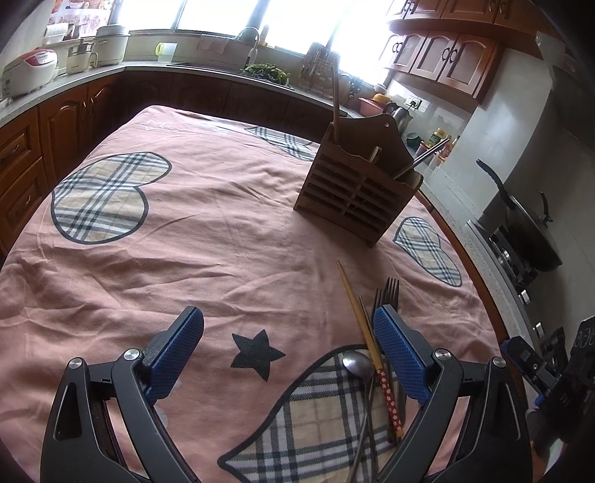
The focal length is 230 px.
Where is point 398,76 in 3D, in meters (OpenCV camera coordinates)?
(1.007, -1.498, 1.463)

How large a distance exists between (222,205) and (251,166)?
0.130m

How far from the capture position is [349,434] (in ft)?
0.463

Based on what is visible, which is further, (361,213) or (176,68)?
(176,68)

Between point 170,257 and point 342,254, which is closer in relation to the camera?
point 170,257

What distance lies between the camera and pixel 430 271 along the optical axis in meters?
0.359

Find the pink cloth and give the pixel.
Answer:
(208, 230)

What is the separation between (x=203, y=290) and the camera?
0.191 metres

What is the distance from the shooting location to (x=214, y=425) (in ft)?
0.389

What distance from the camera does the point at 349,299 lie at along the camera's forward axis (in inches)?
9.79

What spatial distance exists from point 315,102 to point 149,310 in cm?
135.0

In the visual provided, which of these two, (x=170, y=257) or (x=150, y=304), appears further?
(x=170, y=257)

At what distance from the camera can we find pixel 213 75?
95.9 centimetres

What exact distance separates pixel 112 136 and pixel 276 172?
0.342 m

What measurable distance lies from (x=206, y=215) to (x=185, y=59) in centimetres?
178.3

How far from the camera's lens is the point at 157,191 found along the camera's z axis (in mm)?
253

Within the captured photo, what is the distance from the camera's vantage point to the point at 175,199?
256mm

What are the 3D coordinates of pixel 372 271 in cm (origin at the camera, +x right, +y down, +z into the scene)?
(11.9, 3.8, 30.0)
